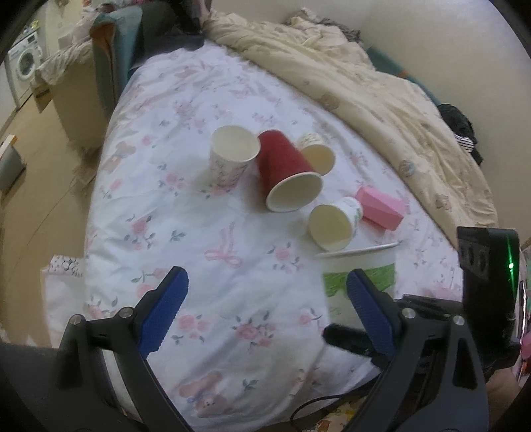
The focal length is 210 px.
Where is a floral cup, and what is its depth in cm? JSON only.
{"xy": [232, 156], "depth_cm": 25.2}
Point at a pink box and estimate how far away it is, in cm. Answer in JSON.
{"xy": [381, 212], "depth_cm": 34.0}
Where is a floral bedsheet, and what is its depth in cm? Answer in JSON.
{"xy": [199, 216], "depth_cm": 26.8}
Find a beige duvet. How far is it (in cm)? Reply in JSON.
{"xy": [381, 93], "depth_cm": 65.6}
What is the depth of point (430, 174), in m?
0.446
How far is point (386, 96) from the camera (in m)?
0.643
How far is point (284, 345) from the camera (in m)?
0.213
